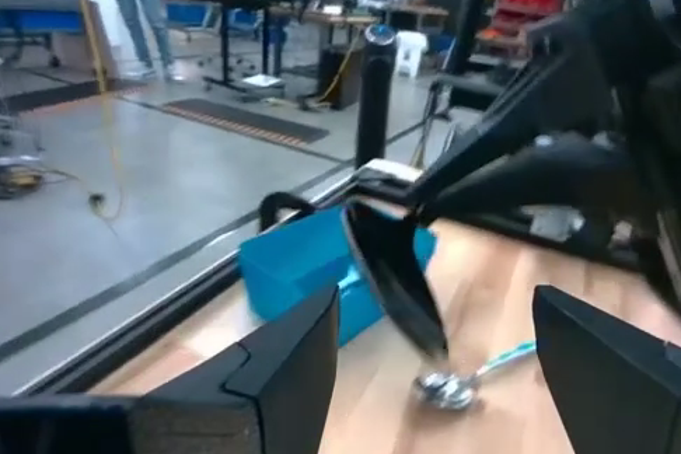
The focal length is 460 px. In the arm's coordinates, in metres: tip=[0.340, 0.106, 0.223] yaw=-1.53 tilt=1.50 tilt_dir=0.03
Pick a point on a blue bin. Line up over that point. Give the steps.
Blue bin: at (297, 257)
Going straight down, the gripper lands: below the picture
Gap right in the picture ≈ -0.093 m
Gap up in the picture ≈ 0.344 m
Picture right, in the arm's axes = (cos(yaw), sin(yaw)) = (cos(-1.53), sin(-1.53)) = (0.041, -0.999)
Picture up, in the arm's axes = (-sin(yaw), cos(yaw)) = (0.999, 0.041)
Move = gap right · picture right + gap up · picture up = -0.093 · (0.041, -0.999) + 0.344 · (0.999, 0.041) = (0.340, 0.107) m
Goal = tip + move = (0.340, 0.106) + (0.340, 0.107) = (0.680, 0.213) m
Length of the move = √(0.340² + 0.107²) = 0.356 m
Lined up before moving (within 0.02 m)? 0.356 ≥ 0.02, so no
